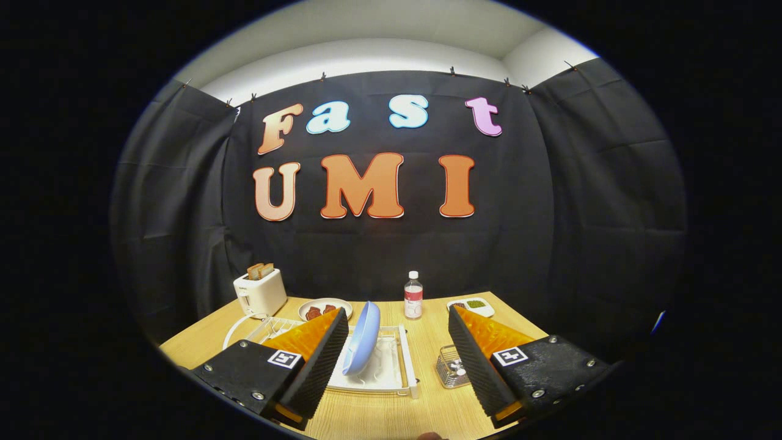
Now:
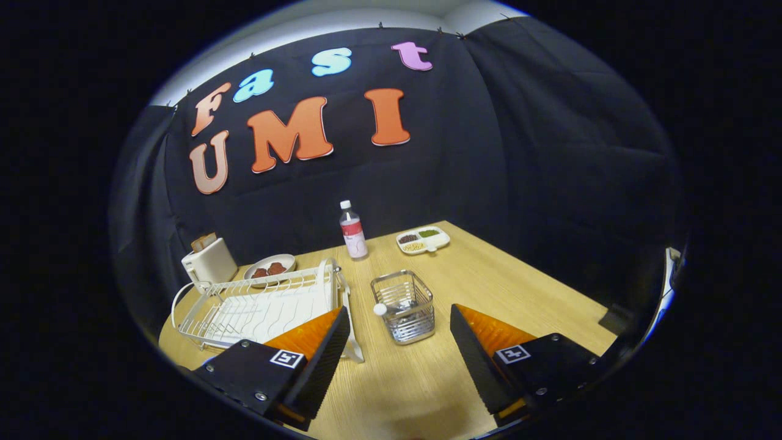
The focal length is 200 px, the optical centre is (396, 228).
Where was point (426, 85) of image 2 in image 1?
[494, 153]
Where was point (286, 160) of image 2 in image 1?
[356, 213]
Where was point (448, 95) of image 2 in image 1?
[512, 168]
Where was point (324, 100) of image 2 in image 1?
[400, 158]
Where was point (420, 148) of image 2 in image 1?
[481, 222]
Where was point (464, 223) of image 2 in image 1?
[507, 297]
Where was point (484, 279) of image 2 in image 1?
hidden
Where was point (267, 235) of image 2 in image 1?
[322, 276]
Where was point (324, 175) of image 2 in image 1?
[391, 235]
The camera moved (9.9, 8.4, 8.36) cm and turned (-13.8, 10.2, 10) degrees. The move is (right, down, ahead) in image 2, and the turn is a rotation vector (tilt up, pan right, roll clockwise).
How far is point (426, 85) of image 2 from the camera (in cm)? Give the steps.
Same point in image 1: (494, 153)
Lens distortion: too large to triangulate
Depth: about 63.8 cm
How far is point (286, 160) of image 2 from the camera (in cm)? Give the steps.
Same point in image 1: (356, 213)
Lens distortion: too large to triangulate
Depth: about 63.5 cm
